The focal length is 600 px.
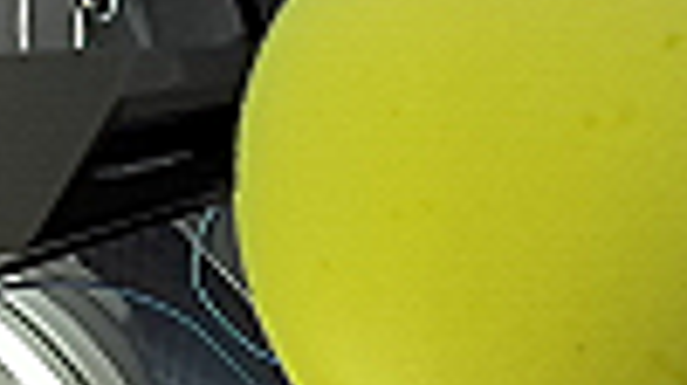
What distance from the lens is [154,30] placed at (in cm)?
66.8

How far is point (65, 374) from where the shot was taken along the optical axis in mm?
734

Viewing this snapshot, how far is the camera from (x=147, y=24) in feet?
2.208

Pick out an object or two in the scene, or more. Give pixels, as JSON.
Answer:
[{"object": "yellow sponge", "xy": [553, 216]}]

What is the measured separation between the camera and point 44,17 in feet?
3.884

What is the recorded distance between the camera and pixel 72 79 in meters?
0.254

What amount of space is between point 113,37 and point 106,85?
48.2 centimetres

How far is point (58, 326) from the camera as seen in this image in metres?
0.748

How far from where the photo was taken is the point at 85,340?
2.471 ft

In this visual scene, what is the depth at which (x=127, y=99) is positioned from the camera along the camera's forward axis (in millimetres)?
272

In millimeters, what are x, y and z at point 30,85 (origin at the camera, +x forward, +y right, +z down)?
(243, -119, -40)

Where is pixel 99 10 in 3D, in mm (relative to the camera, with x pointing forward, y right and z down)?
(708, -271, -203)
